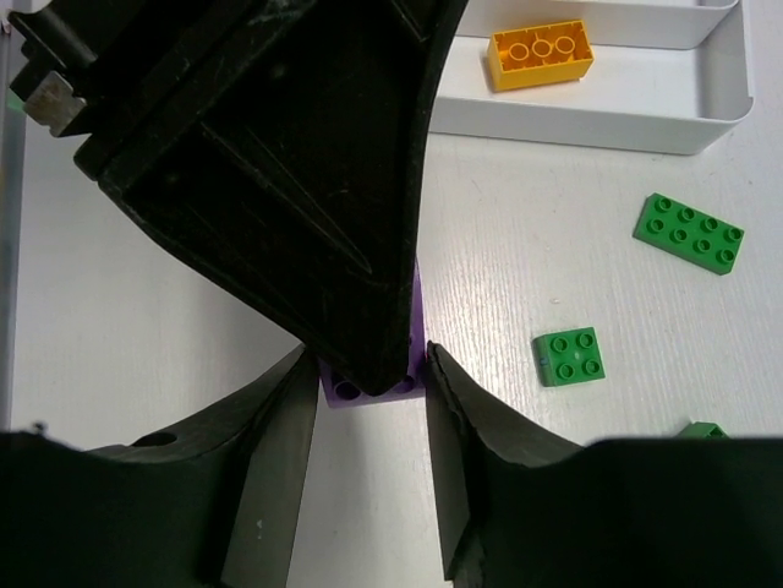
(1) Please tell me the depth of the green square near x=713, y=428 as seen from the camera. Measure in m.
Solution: about 0.276 m
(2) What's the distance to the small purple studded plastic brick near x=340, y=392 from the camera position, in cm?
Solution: about 14.6 cm
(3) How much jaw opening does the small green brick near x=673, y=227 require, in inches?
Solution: about 1.3 in
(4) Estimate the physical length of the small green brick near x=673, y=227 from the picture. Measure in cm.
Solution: about 6.5 cm
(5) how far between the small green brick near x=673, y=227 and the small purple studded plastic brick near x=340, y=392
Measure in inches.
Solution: about 10.7 in
